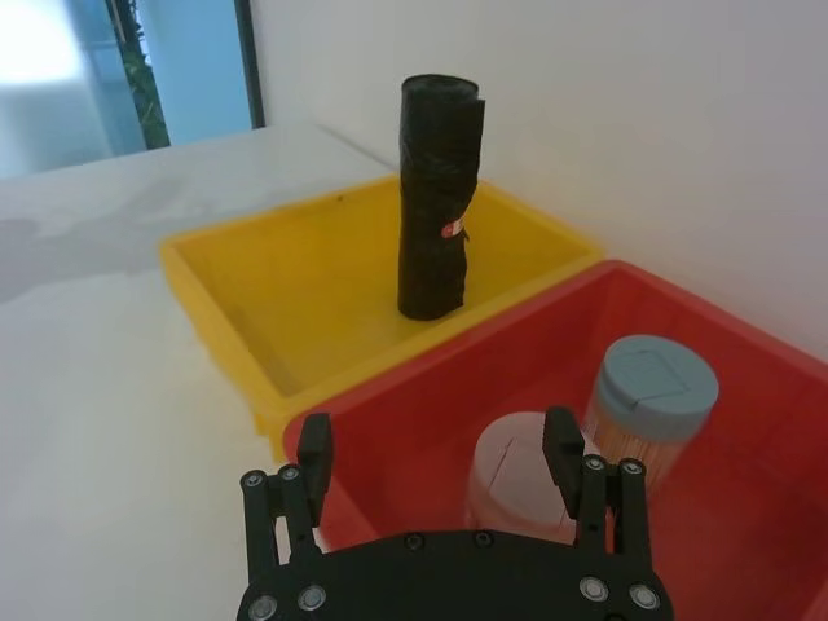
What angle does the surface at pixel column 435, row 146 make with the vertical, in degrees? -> 2
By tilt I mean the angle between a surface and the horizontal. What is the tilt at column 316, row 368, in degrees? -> 0
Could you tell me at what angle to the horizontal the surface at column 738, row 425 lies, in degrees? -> 87
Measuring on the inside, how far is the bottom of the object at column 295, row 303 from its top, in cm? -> 7.0
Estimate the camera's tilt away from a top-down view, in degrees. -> 51
